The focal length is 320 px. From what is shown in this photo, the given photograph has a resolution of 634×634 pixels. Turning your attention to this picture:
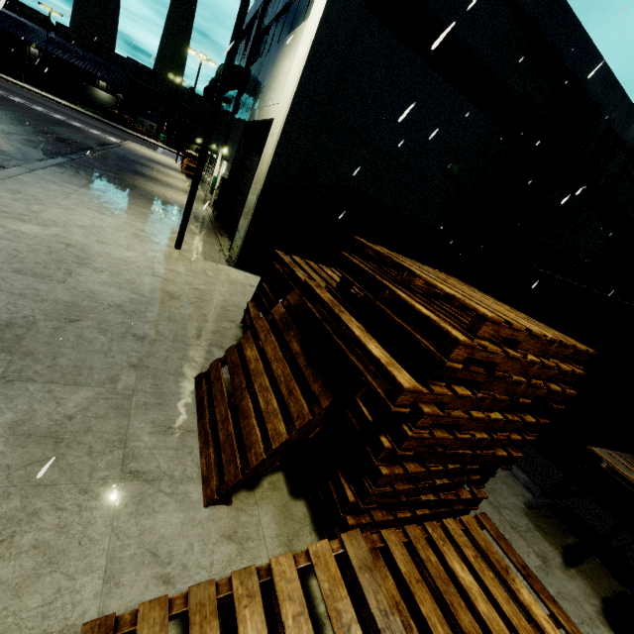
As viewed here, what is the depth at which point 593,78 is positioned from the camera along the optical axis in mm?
11141

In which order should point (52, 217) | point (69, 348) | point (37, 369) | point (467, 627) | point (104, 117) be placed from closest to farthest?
point (467, 627)
point (37, 369)
point (69, 348)
point (52, 217)
point (104, 117)

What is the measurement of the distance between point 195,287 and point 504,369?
650 cm

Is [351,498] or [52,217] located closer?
[351,498]

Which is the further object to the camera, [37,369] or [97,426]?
[37,369]

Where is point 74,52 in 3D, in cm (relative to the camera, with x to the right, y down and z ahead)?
(-3997, -4357, 5231)

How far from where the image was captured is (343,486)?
2926mm

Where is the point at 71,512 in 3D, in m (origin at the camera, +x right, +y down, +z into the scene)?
(-1.94, 1.55, 2.51)

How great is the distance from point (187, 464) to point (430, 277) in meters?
3.04

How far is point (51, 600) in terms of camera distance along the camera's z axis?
2047 millimetres

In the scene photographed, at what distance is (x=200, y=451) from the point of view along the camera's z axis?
11.4 ft

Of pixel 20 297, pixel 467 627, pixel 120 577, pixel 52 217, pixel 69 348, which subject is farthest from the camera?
pixel 52 217

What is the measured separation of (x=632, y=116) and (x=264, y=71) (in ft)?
48.5

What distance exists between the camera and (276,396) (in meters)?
4.60

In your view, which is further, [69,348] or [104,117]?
[104,117]

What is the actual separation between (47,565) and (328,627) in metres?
2.13

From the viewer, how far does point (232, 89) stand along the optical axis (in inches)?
674

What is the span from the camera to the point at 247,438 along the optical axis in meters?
3.20

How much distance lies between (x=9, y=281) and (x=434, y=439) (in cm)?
613

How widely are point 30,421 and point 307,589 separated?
2982 millimetres

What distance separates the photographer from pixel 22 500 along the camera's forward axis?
245 centimetres

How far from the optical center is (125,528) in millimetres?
2564

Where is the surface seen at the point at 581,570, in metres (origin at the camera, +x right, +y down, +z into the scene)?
(3.61, 3.45, 4.32)
